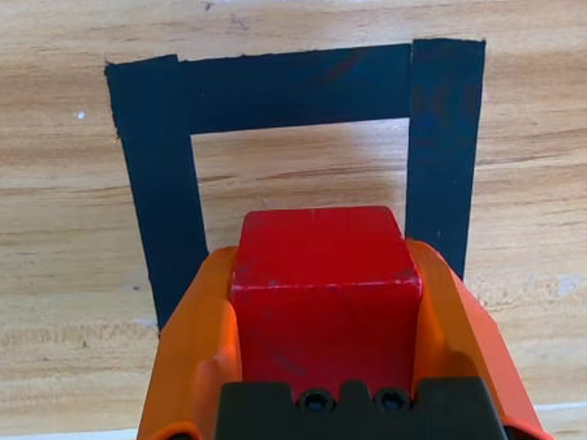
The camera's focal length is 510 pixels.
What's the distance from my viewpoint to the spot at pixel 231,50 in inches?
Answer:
5.4
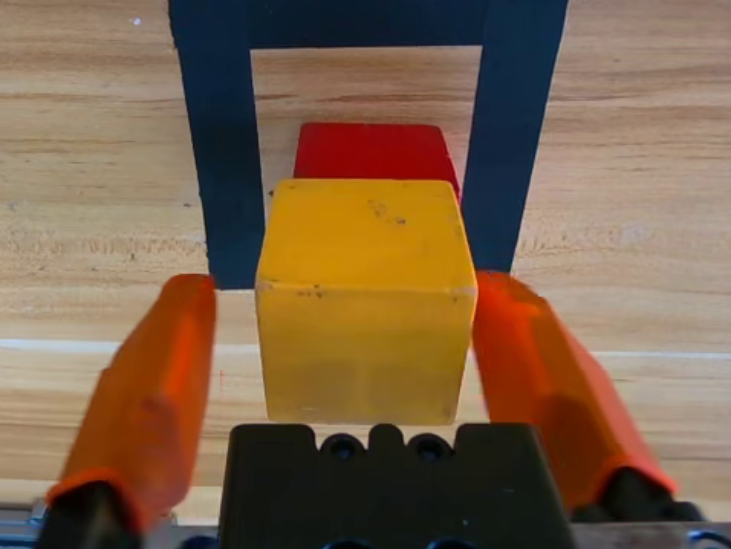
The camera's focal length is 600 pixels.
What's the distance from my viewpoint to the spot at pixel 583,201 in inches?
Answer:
7.5
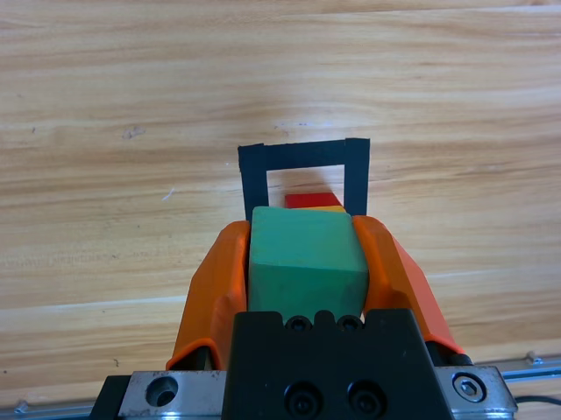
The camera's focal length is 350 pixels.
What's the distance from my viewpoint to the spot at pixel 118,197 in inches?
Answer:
10.7
